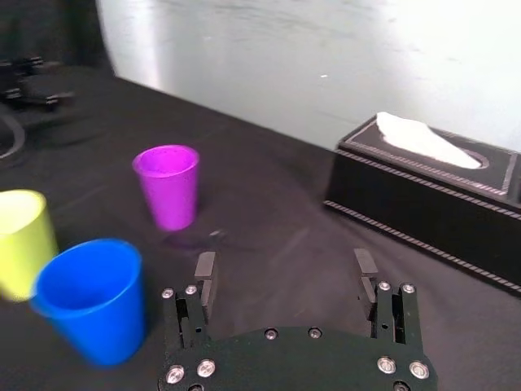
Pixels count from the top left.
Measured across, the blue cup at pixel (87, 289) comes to 8.8 centimeters.
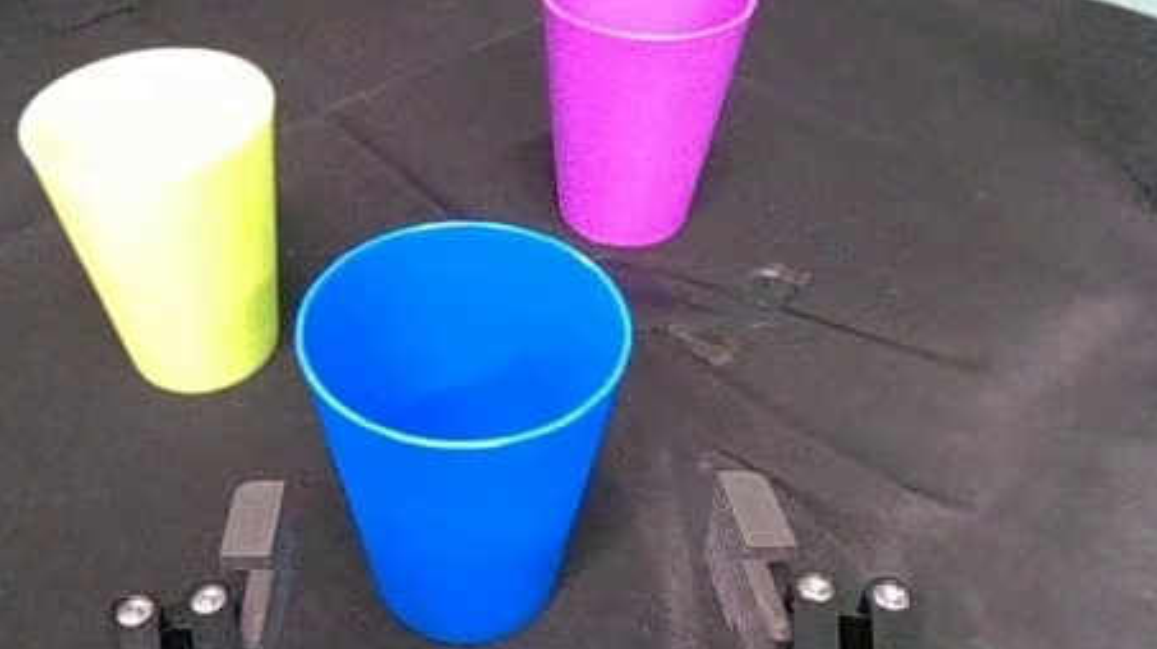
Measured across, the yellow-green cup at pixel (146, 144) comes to 5.3 centimeters.
